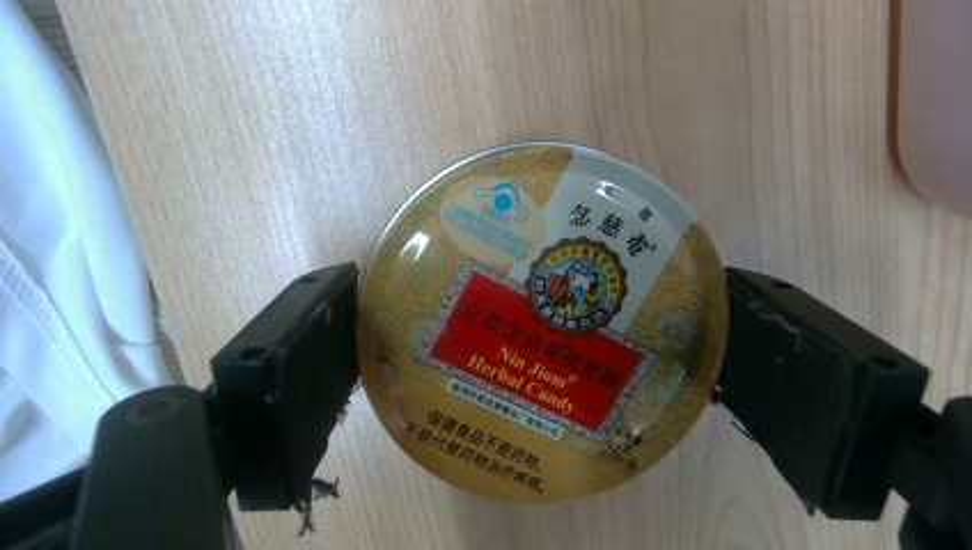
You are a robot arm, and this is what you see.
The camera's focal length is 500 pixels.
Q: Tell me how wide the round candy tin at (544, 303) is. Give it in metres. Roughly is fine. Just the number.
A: 0.06
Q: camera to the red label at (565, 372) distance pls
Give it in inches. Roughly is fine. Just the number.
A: 3
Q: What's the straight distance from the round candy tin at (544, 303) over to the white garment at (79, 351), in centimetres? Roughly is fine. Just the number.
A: 16
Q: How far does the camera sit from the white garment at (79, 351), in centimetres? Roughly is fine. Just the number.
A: 16
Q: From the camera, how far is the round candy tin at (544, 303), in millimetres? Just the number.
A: 82
